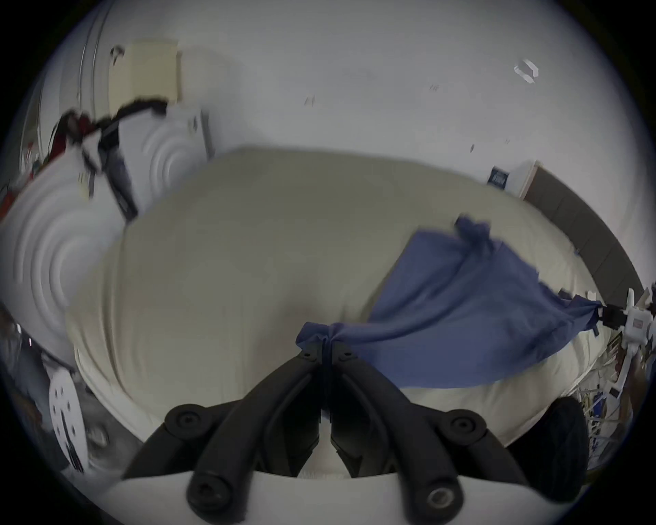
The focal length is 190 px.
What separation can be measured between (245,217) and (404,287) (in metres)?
0.348

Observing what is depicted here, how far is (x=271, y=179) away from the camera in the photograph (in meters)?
0.534

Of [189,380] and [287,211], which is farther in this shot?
[287,211]

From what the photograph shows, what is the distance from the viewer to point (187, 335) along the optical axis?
21.2 centimetres

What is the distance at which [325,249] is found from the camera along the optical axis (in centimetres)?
34.5

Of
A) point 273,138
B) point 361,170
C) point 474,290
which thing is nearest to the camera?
point 474,290

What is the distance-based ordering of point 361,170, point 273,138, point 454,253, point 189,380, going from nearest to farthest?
point 189,380 < point 454,253 < point 361,170 < point 273,138

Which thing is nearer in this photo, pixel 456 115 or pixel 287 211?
pixel 287 211

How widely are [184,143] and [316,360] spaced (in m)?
1.096

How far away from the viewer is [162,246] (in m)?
0.321

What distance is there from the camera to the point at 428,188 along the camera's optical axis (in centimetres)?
60.5

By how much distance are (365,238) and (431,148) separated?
970 millimetres

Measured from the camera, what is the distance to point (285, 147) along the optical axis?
0.850 m

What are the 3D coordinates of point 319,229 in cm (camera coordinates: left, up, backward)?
(1.8, 6.8, -38.1)

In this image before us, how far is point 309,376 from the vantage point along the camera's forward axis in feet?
0.255

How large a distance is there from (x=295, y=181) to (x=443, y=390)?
0.579m

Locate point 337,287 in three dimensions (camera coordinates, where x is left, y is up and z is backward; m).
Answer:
(-0.013, -0.037, -0.289)

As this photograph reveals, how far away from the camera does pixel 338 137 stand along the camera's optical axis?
3.039ft

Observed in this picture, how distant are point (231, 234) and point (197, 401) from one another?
0.299 m

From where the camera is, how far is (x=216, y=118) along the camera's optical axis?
2.718ft

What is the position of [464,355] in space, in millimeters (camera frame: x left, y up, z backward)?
(-180, -122, -197)

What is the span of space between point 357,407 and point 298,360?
0.126 ft

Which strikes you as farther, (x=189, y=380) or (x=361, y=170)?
(x=361, y=170)
